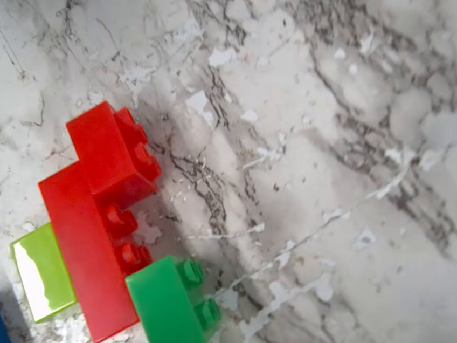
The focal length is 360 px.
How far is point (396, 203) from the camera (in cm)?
14.9
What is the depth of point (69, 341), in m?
0.164
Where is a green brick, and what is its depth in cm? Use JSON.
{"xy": [177, 317], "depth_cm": 12.4}
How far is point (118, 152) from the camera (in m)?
0.136
